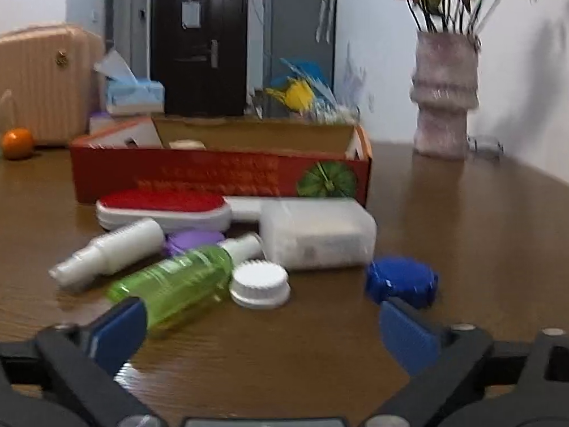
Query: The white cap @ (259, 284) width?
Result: 1.5in
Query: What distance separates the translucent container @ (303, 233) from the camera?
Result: 12.2in
